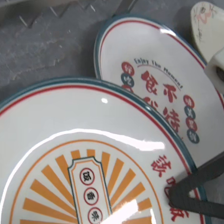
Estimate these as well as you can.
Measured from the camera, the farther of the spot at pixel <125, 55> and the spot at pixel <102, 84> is the spot at pixel <125, 55>.
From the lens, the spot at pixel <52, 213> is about 16.6 cm away.
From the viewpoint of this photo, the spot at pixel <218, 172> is 20.9 cm away.
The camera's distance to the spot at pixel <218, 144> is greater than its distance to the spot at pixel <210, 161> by 12.6 cm.
